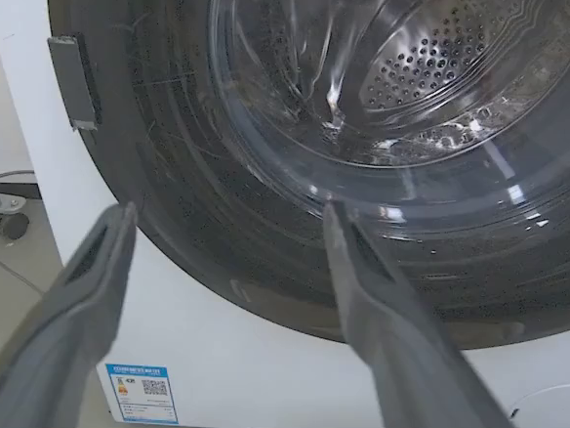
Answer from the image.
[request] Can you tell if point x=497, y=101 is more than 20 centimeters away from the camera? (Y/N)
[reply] Y
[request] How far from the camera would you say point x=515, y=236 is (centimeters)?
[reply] 36.8 centimeters
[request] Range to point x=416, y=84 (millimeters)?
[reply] 372 millimeters
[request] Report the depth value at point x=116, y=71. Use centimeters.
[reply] 29.2 centimeters
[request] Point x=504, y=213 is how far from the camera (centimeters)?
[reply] 38.1 centimeters
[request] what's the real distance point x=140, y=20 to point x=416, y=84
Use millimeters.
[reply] 210 millimeters
